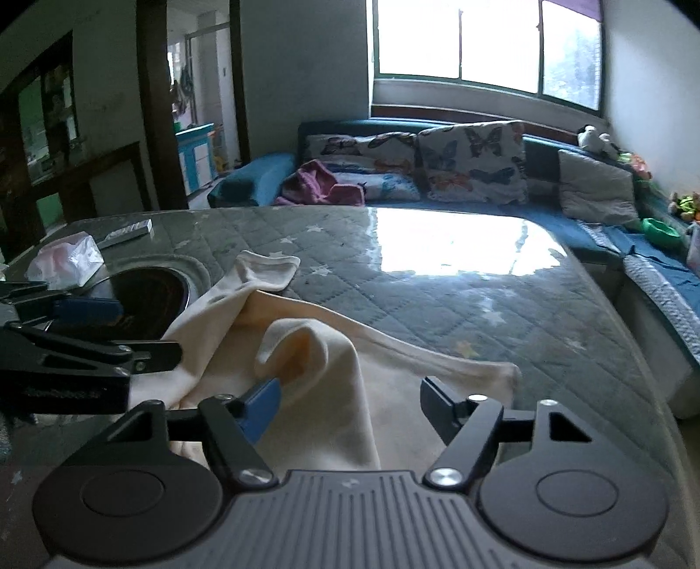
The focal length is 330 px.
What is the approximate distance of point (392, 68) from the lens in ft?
6.463

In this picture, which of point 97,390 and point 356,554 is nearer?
point 356,554

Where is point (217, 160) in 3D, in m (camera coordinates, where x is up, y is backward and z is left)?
(1.657, -3.282, 1.543)

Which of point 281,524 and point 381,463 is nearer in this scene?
point 281,524

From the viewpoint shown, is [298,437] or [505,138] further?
[505,138]

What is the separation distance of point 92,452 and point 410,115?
86.60 inches

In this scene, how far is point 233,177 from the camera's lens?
3.922 ft

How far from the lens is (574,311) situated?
30.1 cm

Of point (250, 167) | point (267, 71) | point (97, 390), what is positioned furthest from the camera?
point (267, 71)

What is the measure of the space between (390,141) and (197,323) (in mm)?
1581

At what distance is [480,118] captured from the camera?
1.780 metres

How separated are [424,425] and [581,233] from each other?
1.511 metres

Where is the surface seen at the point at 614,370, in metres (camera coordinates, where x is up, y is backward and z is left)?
(-0.063, -0.229, -0.250)

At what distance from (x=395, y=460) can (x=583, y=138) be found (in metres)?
2.227

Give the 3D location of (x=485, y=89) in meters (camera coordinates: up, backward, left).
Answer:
(1.573, -1.850, -0.983)

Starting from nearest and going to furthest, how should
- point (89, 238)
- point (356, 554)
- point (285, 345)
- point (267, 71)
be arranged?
point (356, 554) < point (285, 345) < point (89, 238) < point (267, 71)

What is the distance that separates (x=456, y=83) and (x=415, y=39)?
1.537ft

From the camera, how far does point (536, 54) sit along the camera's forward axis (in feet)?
5.419

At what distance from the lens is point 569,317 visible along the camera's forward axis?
0.295m

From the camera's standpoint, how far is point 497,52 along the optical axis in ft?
5.685

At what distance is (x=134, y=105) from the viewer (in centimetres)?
157.9

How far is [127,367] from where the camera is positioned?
0.454 feet

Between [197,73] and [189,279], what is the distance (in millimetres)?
3933
